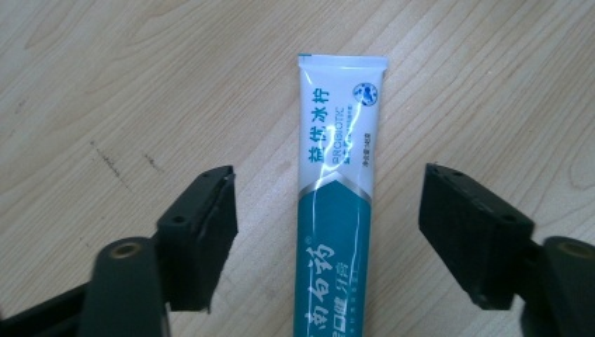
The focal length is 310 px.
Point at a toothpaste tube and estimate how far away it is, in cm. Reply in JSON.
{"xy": [341, 79], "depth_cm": 15.4}
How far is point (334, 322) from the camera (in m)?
0.136
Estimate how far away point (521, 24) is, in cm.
15.4
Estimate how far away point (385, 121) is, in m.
0.160
